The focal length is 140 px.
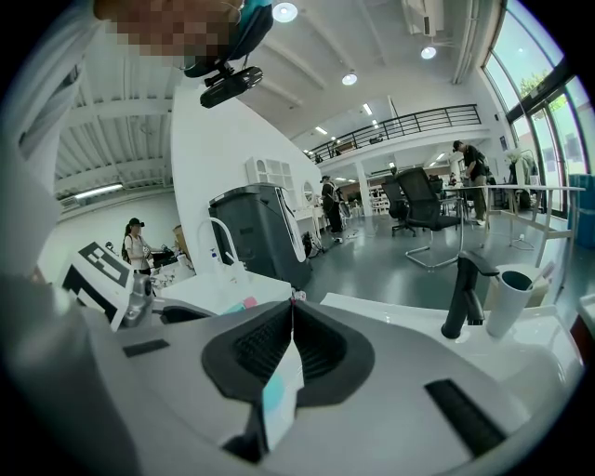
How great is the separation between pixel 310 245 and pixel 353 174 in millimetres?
5279

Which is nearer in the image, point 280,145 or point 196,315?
point 196,315

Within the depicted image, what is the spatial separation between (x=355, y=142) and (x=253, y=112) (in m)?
4.138

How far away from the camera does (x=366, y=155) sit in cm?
444.4

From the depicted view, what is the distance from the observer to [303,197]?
3.307 meters

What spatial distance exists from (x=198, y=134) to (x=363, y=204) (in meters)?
5.231

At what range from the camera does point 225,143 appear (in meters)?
1.843

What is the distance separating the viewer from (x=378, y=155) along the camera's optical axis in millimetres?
4213

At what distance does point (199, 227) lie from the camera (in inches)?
23.84

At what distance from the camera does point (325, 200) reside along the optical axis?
3.321 meters

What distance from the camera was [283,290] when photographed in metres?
0.501

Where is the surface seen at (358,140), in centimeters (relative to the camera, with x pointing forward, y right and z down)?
(490.2, 255.2, -390.1)

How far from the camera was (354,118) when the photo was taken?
496.6 centimetres

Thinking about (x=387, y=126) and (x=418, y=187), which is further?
(x=387, y=126)

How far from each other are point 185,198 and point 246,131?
80.57 inches

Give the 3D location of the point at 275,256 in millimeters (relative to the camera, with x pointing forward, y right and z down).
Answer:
(1069, -162, 163)

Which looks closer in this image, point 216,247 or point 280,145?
point 216,247
